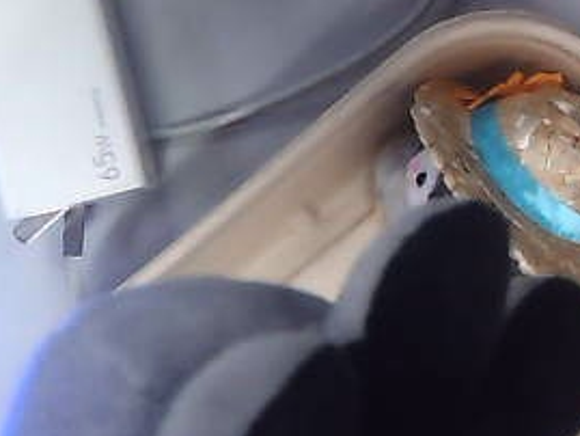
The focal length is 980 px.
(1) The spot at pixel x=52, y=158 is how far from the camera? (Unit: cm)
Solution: 27.6 centimetres.
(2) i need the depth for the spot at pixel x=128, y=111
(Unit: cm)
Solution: 27.8 centimetres.
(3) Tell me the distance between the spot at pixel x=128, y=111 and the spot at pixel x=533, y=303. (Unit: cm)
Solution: 18.1 centimetres.
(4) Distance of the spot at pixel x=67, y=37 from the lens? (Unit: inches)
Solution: 10.9 inches.
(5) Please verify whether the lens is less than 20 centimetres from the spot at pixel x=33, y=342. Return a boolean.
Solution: False
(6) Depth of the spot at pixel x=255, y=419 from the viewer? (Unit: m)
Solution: 0.084 metres.
